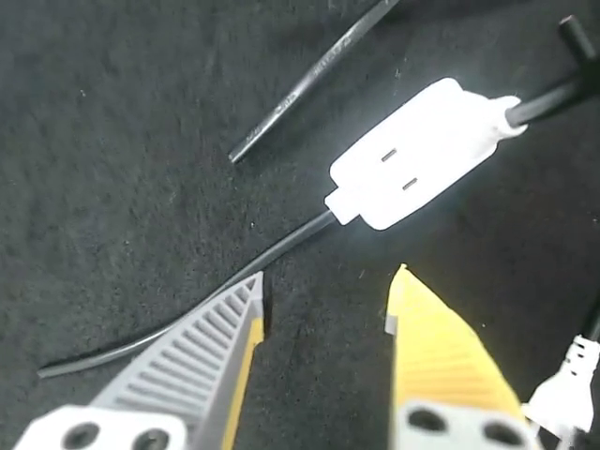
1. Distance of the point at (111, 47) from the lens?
It's about 0.147 m away.
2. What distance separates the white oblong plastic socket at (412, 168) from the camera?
Approximately 0.137 m.
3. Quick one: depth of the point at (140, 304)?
Close to 0.162 m.
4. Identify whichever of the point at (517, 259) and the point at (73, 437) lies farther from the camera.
I'd go with the point at (517, 259).
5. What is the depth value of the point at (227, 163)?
Close to 0.155 m.
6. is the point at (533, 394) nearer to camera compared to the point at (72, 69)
no
